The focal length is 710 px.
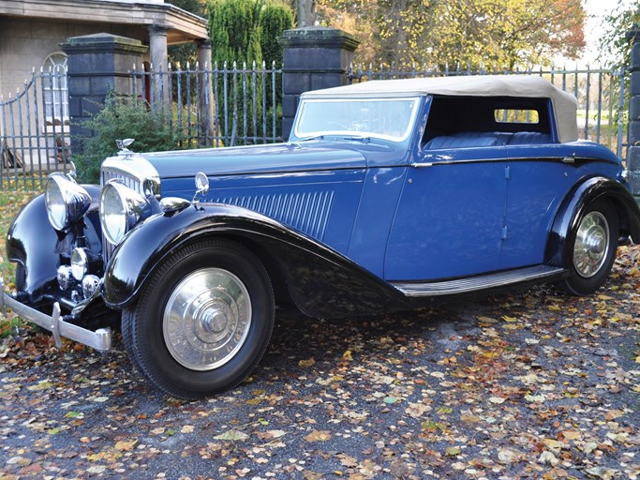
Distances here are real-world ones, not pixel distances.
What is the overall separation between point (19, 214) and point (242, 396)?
2.29 meters

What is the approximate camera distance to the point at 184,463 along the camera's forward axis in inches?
126

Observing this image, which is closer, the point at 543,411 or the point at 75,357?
the point at 543,411

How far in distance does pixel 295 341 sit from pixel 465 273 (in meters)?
1.34

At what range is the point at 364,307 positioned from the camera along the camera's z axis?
4.39 m

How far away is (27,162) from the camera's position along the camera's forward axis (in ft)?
50.9

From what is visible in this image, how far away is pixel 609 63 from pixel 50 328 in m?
9.62

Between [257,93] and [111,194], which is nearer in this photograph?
[111,194]

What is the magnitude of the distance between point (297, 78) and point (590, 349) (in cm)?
608

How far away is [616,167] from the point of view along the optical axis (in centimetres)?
609

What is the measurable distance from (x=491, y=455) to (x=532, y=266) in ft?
8.46

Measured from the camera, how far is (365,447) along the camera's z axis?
336 cm

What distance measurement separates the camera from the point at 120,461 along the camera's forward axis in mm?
3234

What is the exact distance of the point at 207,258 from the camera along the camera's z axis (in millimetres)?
3816

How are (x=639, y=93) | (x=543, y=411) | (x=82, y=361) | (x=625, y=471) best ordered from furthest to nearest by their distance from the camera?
1. (x=639, y=93)
2. (x=82, y=361)
3. (x=543, y=411)
4. (x=625, y=471)

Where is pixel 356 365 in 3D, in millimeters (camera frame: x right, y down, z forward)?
(227, 776, 4422)

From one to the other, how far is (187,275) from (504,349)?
2.21m

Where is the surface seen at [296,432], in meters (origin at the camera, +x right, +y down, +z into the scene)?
(-0.12, 0.95, 3.51)

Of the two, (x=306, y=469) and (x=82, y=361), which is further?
(x=82, y=361)

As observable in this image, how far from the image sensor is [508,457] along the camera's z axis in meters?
3.26

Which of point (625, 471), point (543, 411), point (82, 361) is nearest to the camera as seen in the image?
point (625, 471)

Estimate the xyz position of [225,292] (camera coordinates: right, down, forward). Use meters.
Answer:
(-0.52, 0.29, 3.92)

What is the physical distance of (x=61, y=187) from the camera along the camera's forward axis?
15.1 feet
